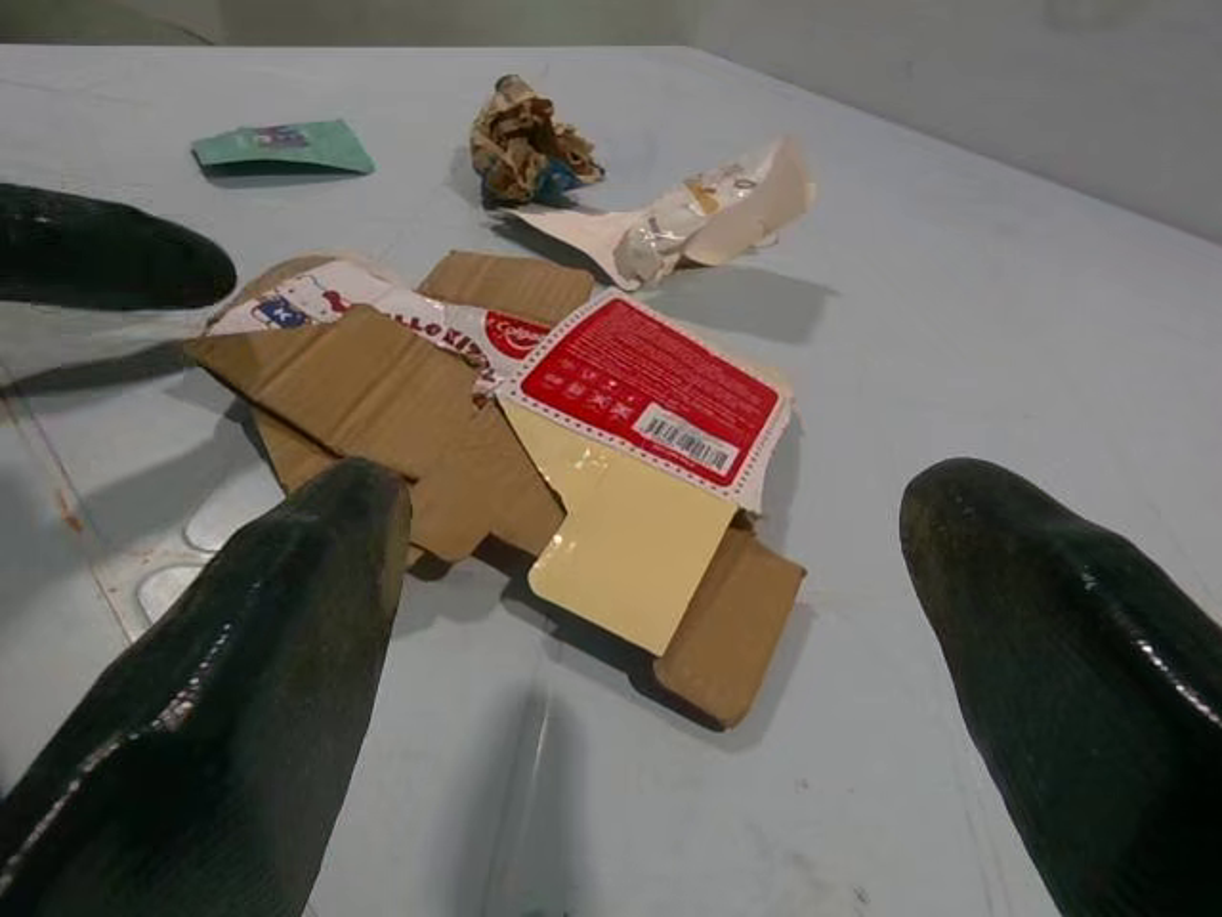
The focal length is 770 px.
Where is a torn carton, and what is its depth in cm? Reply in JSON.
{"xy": [354, 386], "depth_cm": 25.0}
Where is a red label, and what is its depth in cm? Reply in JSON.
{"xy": [625, 373], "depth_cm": 25.9}
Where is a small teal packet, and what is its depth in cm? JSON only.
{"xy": [325, 144], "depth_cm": 43.0}
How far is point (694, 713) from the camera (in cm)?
19.3
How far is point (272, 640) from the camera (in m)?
0.06
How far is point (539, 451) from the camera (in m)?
0.23
